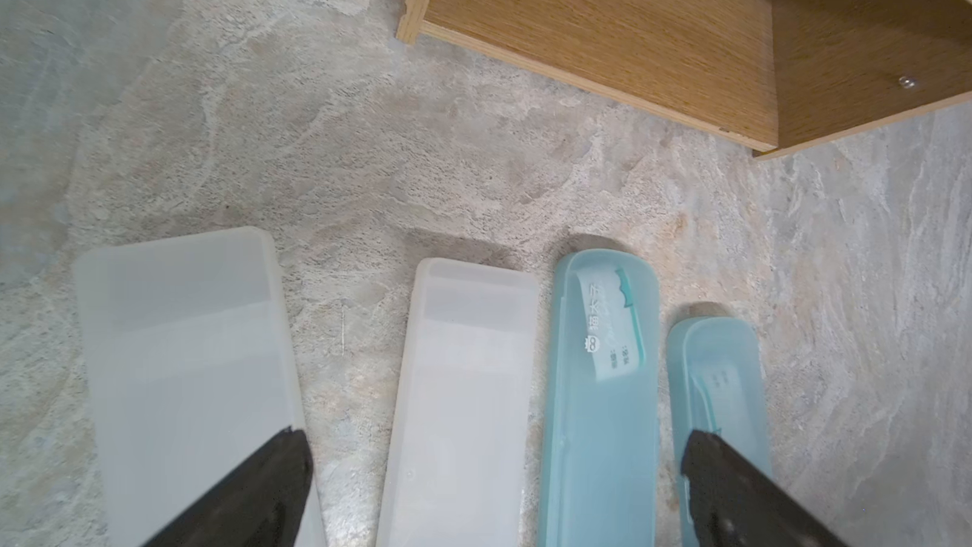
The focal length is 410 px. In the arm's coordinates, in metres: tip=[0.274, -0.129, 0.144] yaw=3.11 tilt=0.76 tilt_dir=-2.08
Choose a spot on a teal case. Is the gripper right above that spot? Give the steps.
Teal case: at (601, 434)
Spot straight below the gripper: (402, 365)
Offset right in the picture ≈ 0.118 m
Offset up in the picture ≈ -0.043 m
Picture right, in the arm's axes = (cos(yaw), sin(yaw)) = (cos(3.11), sin(3.11)) = (-1.000, 0.032)
Picture up, in the arm's axes = (-sin(yaw), cos(yaw)) = (-0.032, -1.000)
Move = offset right · picture right + offset up · picture up = 0.118 · (-1.000, 0.032) + (-0.043) · (-0.032, -1.000) = (-0.117, 0.047) m
Target = tip + move = (0.274, -0.129) + (-0.117, 0.047) = (0.157, -0.082) m
Distance to move = √((-0.117)² + 0.047²) = 0.126 m
Lined up (within 0.02 m)? 0.126 ≥ 0.02, so no
